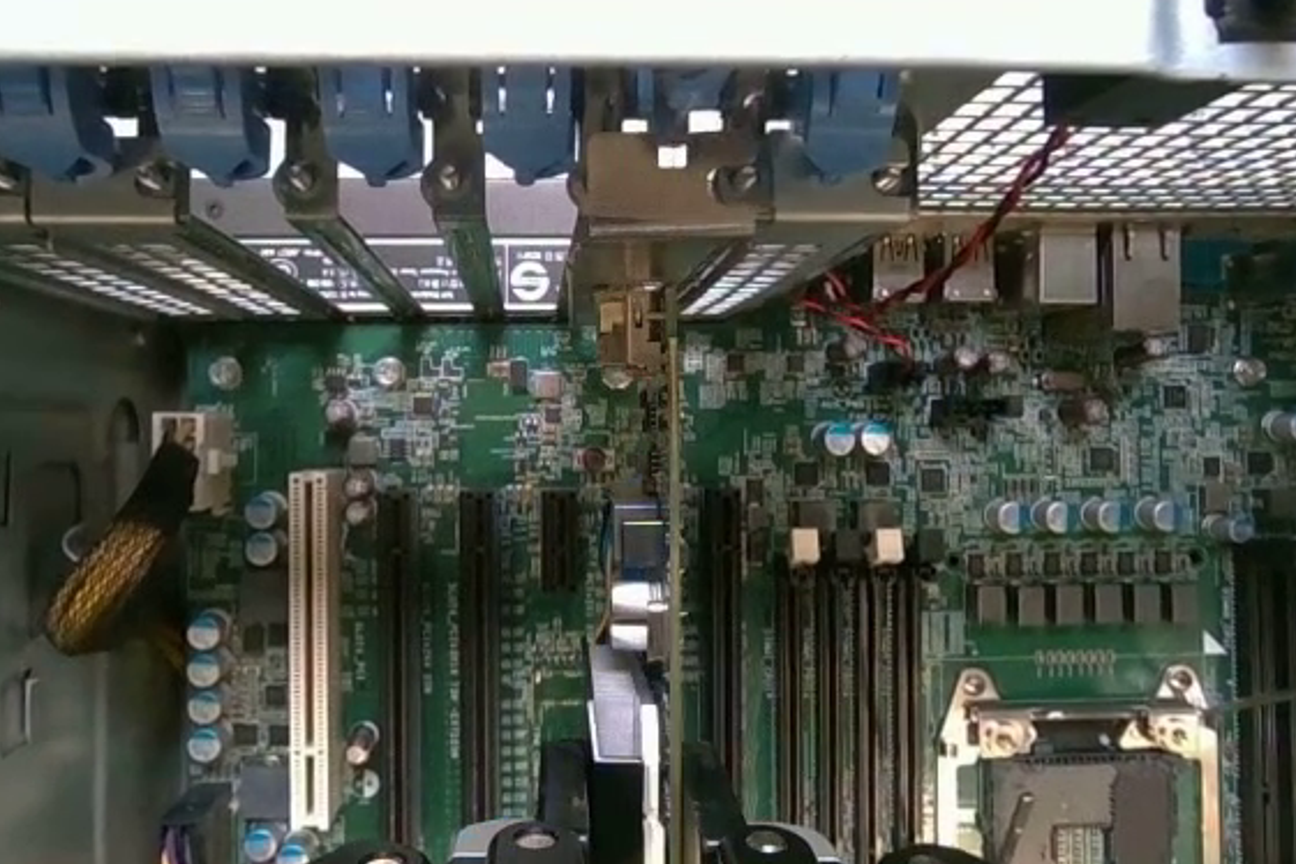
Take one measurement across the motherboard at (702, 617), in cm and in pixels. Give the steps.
True size ≈ 27.8 cm
Endpoints: (189, 611), (1259, 625)
Size in pixels = √((1259 - 189)² + (625 - 611)²) = 1070 px
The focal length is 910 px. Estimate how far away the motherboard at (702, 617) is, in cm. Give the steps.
Distance = focal length × true size / size in pixels = 910 × 27.8 / 1070 = 23.6 cm
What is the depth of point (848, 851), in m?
0.232
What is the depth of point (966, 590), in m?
0.237
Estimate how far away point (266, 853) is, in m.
0.223
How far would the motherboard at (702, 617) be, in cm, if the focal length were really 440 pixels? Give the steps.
Distance = focal length × true size / size in pixels = 440 × 27.8 / 1070 = 11.4 cm
